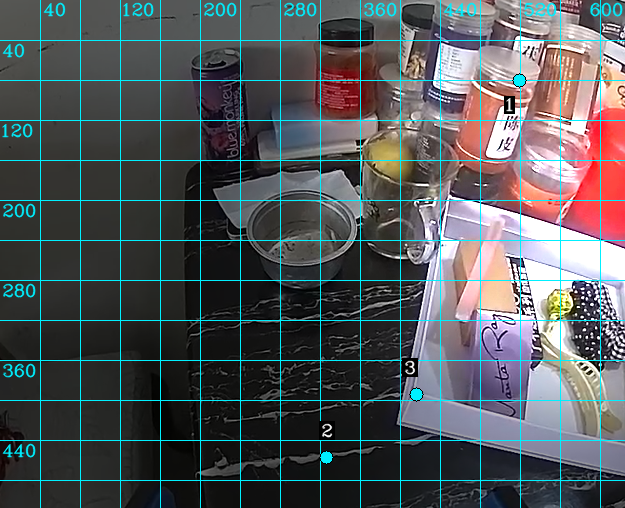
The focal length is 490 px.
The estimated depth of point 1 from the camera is 39 cm.
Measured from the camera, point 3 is 33 cm away.
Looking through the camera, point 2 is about 35 cm away.
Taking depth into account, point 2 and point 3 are 9 cm apart.
